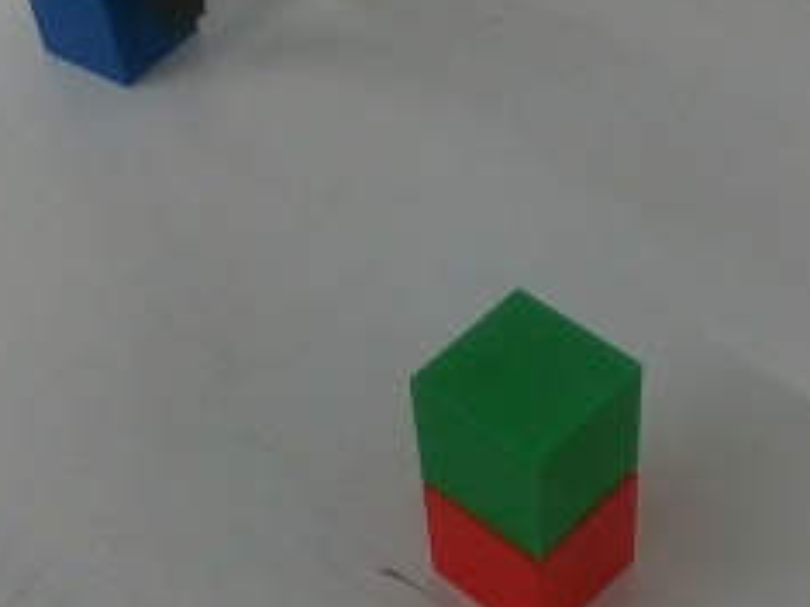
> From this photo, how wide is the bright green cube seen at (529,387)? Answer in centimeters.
7.0 centimeters
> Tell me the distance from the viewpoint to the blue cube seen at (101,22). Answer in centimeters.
68.9 centimeters
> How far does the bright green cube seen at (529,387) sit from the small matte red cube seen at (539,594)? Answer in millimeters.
79 millimeters
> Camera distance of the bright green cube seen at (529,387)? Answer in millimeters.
450 millimeters
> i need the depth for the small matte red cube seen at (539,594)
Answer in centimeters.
49.8 centimeters
